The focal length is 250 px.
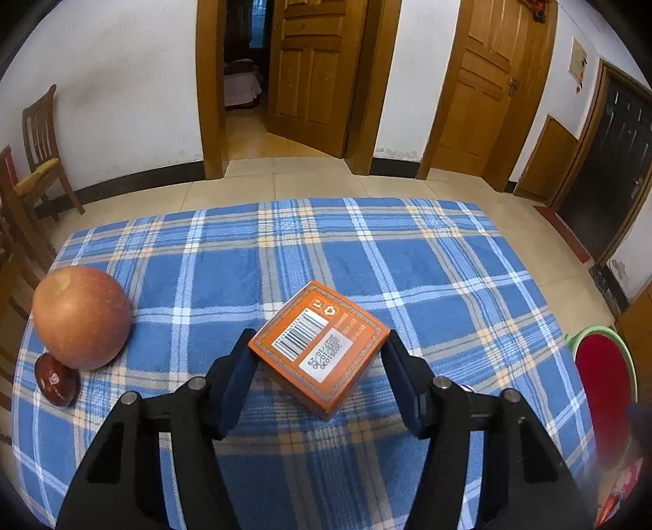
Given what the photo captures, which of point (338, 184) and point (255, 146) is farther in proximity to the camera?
point (255, 146)

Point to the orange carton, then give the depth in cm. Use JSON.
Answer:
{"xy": [318, 345], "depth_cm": 9.6}

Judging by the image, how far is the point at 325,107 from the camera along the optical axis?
1.43m

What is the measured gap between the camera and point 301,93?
1.47 meters

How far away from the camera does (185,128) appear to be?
102.7cm

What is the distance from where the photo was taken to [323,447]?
10.9 centimetres

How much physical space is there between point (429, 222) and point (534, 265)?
146.7 centimetres

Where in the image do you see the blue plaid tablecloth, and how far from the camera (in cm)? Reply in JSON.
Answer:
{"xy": [428, 265], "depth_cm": 20.3}

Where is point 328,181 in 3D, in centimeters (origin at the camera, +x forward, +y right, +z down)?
(138.6, 3.0, -51.2)

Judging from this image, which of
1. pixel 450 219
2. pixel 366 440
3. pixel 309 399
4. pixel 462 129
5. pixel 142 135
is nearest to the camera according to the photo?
pixel 309 399

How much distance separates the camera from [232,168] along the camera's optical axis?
143.1 centimetres

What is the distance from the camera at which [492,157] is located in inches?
65.73

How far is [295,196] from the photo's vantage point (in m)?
1.25

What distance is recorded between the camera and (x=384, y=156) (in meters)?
1.40

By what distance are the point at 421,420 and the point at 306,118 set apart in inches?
74.95

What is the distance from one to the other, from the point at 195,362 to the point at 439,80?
162.9 centimetres

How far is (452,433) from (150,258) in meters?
0.23

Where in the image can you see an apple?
(81,316)

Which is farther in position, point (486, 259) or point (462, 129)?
point (462, 129)

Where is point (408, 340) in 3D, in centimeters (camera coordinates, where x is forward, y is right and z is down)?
(15.7, 5.7, 4.7)

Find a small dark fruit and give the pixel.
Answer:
[55, 379]
